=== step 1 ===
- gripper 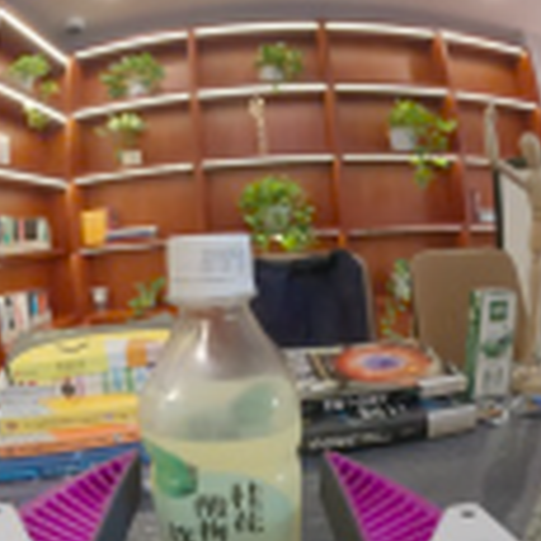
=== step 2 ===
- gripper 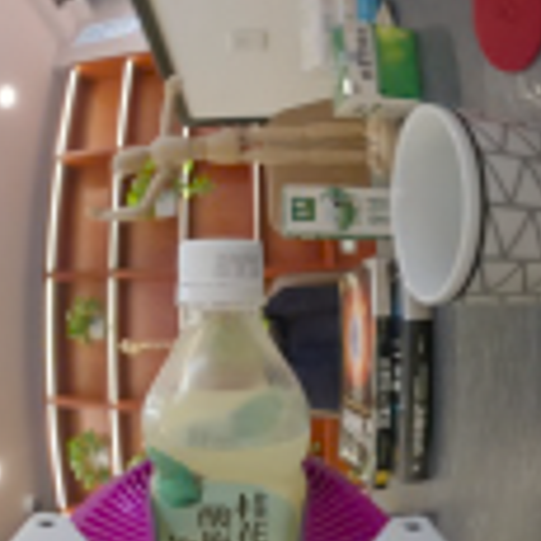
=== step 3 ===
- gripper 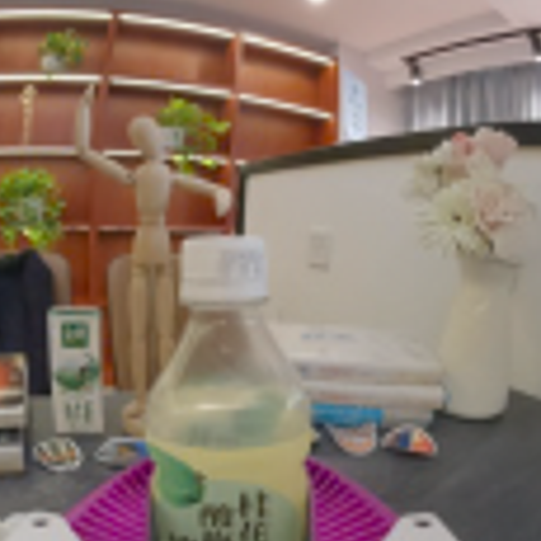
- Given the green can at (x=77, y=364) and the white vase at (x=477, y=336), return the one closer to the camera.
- Of the green can at (x=77, y=364) and the white vase at (x=477, y=336), the one in front from the camera's view is the green can.
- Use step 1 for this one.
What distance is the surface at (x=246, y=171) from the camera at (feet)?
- From the lens, the surface at (x=246, y=171) is about 8.0 feet away.
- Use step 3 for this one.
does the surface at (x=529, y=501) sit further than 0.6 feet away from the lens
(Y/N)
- Y
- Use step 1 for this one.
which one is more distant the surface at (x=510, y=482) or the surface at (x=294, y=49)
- Out of the surface at (x=510, y=482) and the surface at (x=294, y=49), the one further from the camera is the surface at (x=294, y=49).
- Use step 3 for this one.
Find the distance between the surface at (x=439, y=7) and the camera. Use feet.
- The surface at (x=439, y=7) appears at a camera distance of 6.5 feet.
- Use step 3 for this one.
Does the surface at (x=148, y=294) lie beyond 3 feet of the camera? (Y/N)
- N
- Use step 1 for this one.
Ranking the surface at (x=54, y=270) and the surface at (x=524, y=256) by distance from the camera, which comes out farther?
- Of the surface at (x=54, y=270) and the surface at (x=524, y=256), the one with the larger depth is the surface at (x=54, y=270).
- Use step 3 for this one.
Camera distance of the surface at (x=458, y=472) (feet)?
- Seen from the camera, the surface at (x=458, y=472) lies at a depth of 1.2 feet.
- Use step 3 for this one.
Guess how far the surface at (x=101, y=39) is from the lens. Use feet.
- The depth of the surface at (x=101, y=39) is 6.8 feet.
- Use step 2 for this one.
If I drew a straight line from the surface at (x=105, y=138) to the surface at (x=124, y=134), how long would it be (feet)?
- The vector from the surface at (x=105, y=138) to the surface at (x=124, y=134) has a length of 0.6 feet.
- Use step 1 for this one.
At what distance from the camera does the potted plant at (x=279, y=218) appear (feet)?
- The distance from the camera to the potted plant at (x=279, y=218) is 7.5 feet.
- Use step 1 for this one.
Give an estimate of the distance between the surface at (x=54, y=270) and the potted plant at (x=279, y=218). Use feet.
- The surface at (x=54, y=270) and the potted plant at (x=279, y=218) sit about 4.9 feet from each other.
